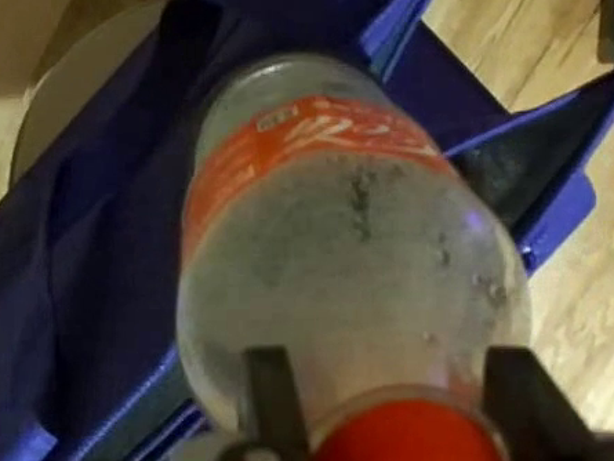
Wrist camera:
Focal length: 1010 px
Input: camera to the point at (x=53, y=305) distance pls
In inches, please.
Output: Maybe 22 in.
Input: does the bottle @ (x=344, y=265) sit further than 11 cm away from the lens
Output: Yes
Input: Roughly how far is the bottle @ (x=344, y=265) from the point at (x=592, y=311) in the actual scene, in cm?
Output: 134 cm
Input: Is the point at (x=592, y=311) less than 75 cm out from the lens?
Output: No
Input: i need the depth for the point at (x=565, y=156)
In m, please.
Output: 0.44 m, roughly.
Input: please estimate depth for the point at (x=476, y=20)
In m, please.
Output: 1.39 m from the camera.
